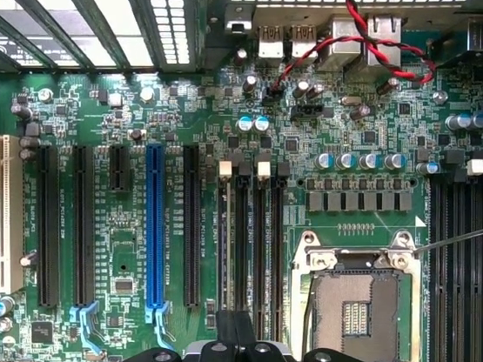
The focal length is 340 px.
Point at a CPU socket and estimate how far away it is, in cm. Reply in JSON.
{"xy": [359, 306], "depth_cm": 19.9}
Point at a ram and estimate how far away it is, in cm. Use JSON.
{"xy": [223, 240], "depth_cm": 19.7}
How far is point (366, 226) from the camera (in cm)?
19.9
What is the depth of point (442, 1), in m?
0.159
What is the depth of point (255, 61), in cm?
19.5
